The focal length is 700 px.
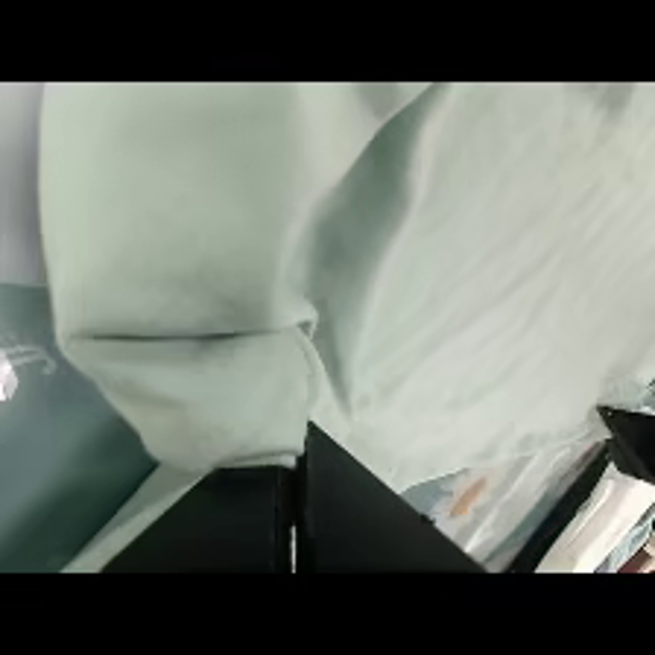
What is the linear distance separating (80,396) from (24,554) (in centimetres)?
5.8

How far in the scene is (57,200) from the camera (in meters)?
0.143

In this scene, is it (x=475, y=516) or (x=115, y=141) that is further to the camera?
(x=475, y=516)

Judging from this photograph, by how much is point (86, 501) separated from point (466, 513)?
1.234 ft

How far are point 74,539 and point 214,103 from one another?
139 millimetres

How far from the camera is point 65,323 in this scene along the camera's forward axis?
16.4cm

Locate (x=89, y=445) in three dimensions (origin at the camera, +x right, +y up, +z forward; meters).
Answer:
(-0.060, -0.030, 0.195)

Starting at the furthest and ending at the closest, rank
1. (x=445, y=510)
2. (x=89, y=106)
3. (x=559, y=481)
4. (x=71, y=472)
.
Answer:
(x=559, y=481)
(x=445, y=510)
(x=71, y=472)
(x=89, y=106)

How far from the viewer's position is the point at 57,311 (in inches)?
6.31

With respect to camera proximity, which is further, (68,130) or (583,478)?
(583,478)

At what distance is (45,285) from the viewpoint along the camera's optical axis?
0.155m

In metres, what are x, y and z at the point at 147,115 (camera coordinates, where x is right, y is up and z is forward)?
(-0.032, 0.046, 0.144)

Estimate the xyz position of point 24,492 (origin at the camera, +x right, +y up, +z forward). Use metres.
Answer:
(-0.075, -0.042, 0.189)

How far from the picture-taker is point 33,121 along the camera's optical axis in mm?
130

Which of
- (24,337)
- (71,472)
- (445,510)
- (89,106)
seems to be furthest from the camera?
(445,510)

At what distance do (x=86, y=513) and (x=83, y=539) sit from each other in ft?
0.040

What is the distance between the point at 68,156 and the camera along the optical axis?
138 mm

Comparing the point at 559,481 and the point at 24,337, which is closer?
the point at 24,337

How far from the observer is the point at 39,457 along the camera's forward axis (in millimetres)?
185

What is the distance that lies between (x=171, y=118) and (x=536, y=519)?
0.702 m

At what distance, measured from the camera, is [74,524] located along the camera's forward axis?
0.211m

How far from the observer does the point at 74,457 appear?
193 mm

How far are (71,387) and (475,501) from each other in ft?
1.328
